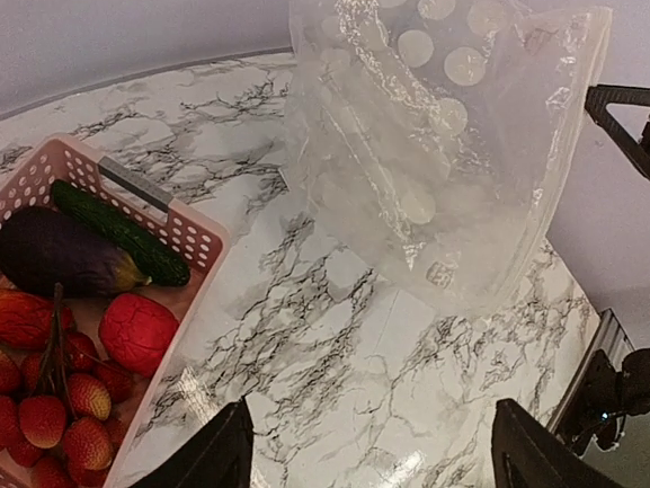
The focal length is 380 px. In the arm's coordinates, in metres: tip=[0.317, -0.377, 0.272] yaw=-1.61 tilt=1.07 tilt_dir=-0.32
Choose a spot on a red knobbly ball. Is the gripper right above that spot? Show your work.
Red knobbly ball: pixel (81, 349)
Where the gripper would land: (240, 432)
Gap right in the image ≈ -0.141 m
Gap up in the image ≈ 0.038 m
Image right, in the arm's axes = (cos(yaw), sin(yaw)) = (cos(-1.61), sin(-1.61)) = (-0.039, -0.999)
Image up, in the arm's axes = (-sin(yaw), cos(yaw)) = (0.999, -0.039)
Move = gap right · image right + gap up · image up = -0.141 · (-0.039, -0.999) + 0.038 · (0.999, -0.039) = (0.043, 0.139) m
Target = tip + move = (0.317, -0.377) + (0.043, 0.139) = (0.360, -0.238) m
Length of the move = √(0.043² + 0.139²) = 0.145 m
Lined up (within 0.02 m)? 0.145 ≥ 0.02, so no
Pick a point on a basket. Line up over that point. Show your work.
Basket: pixel (63, 158)
Where the gripper would land: (240, 432)
Gap right in the image ≈ -0.218 m
Gap up in the image ≈ 0.198 m
Image right, in the arm's axes = (cos(yaw), sin(yaw)) = (cos(-1.61), sin(-1.61)) = (-0.039, -0.999)
Image up, in the arm's axes = (-sin(yaw), cos(yaw)) = (0.999, -0.039)
Move = gap right · image right + gap up · image up = -0.218 · (-0.039, -0.999) + 0.198 · (0.999, -0.039) = (0.206, 0.210) m
Target = tip + move = (0.317, -0.377) + (0.206, 0.210) = (0.523, -0.167) m
Length of the move = √(0.206² + 0.210²) = 0.294 m
Lined up before the move (within 0.02 m)? 0.294 ≥ 0.02, so no
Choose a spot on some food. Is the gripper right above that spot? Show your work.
Food: pixel (153, 257)
Where the gripper would land: (240, 432)
Gap right in the image ≈ -0.101 m
Gap up in the image ≈ 0.133 m
Image right, in the arm's axes = (cos(yaw), sin(yaw)) = (cos(-1.61), sin(-1.61)) = (-0.039, -0.999)
Image up, in the arm's axes = (-sin(yaw), cos(yaw)) = (0.999, -0.039)
Move = gap right · image right + gap up · image up = -0.101 · (-0.039, -0.999) + 0.133 · (0.999, -0.039) = (0.137, 0.096) m
Target = tip + move = (0.317, -0.377) + (0.137, 0.096) = (0.454, -0.281) m
Length of the move = √(0.137² + 0.096²) = 0.167 m
Lined up (within 0.02 m)? 0.167 ≥ 0.02, so no
